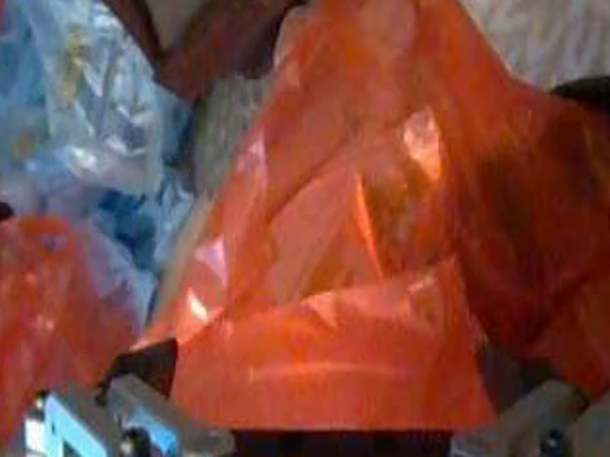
How far into the scene is point (x=41, y=184), counting from the camera (centimetres)?
116.6
What's the depth of point (x=194, y=141) in this frame (centimetres)?
122.7
I'd like the distance from the camera to point (x=582, y=66). [centimetres]
61.3
If I'm looking through this camera, how far away is point (x=95, y=12) (centimetres)?
107.8
